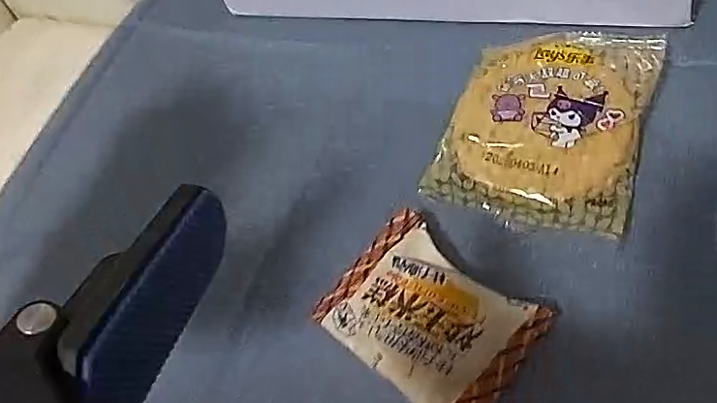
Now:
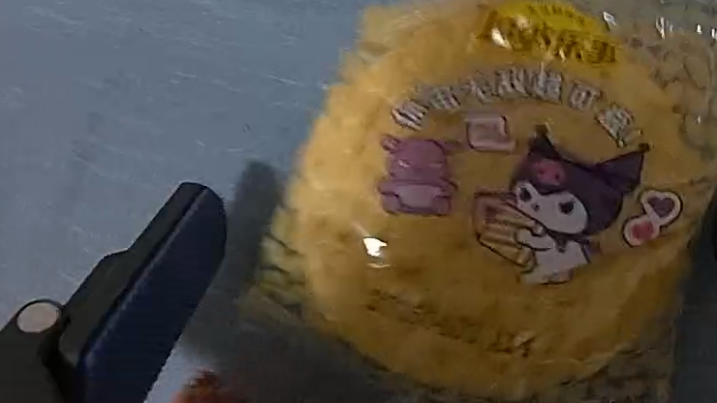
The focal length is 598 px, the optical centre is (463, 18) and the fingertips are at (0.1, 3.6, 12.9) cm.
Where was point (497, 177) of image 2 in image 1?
[542, 106]
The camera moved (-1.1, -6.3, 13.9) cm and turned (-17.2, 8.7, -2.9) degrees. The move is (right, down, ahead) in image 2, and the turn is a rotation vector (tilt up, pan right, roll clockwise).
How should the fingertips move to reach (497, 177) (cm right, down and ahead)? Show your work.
In image 1: (542, 106)
Lens distortion: small
Corrected for the turn = (542, 106) rotated by (17.2, -8.7, 2.9) degrees = (450, -74)
Parallax in y = -74 − 177 = -251 px
Pixels from centre = -74 − 18 = -92 px
Depth = (focal length × move down − pixels from centre × move ahead) ÷ parallax = (598 × (-6.3) − (-92) × 13.9) ÷ (-251) = (-3767.4 − (-1278.8)) ÷ (-251) = -2488.6 ÷ (-251) = 9.9 cm
Right of the camera = (x − centre x) × depth ÷ focal length = (497 − 463) × 9.9 ÷ 598 = 0.6 cm
Down from the camera = (y − centre y) × depth ÷ focal length = (177 − 18) × 9.9 ÷ 598 = 2.6 cm
Offset = (right, down, depth) − fingertips = (0.6, 2.6, 9.9) − (0.1, 3.6, 12.9) = (0.5, -1.0, -3.0) cm
If I closed now, would that point be between the fingertips? maybe
